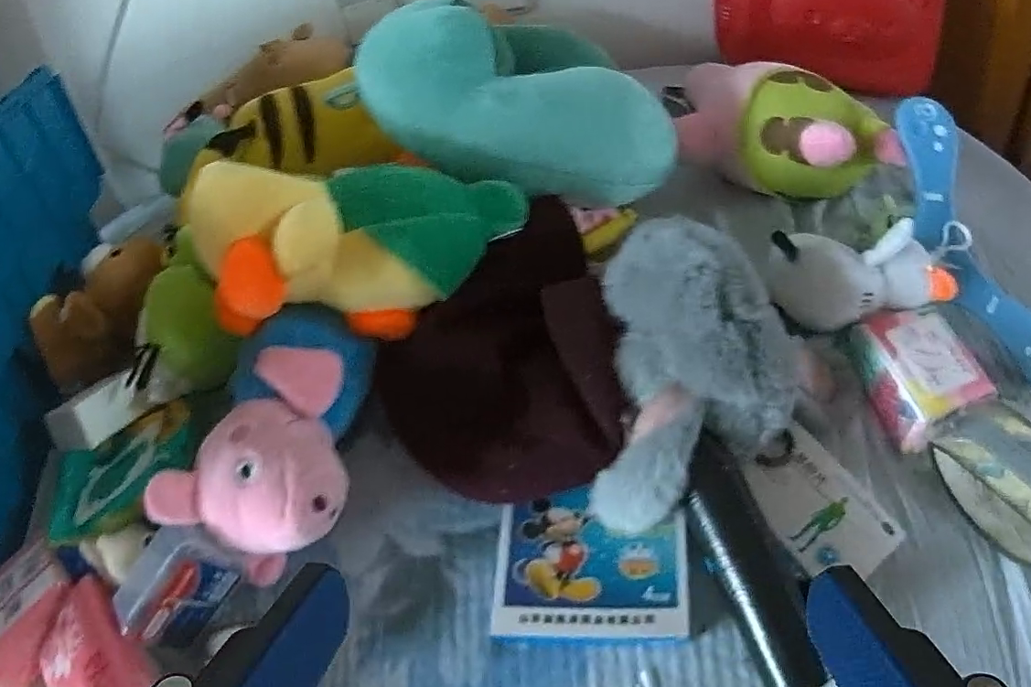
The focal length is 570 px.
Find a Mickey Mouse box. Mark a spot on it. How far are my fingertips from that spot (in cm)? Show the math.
Where the fingertips would meet: pixel (583, 559), depth: about 12.9 cm
Mickey Mouse box: pixel (590, 567), depth: about 28.1 cm
Forward = object depth - fingertip depth = 28.1 - 12.9 = 15.2 cm
Right of the fingertips: about 0.5 cm
Down from the fingertips: about 4.7 cm
Distance = sqrt(forward^2 + right^2 + down^2) = sqrt(15.2^2 + 0.5^2 + 4.7^2) = 15.9 cm
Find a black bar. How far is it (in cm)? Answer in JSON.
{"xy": [750, 585], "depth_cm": 25.3}
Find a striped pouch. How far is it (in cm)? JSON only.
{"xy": [1011, 485], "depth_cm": 24.3}
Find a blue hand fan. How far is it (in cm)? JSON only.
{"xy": [1016, 332], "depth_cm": 32.8}
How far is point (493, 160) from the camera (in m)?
0.319
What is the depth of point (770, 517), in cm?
28.5
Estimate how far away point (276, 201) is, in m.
0.247
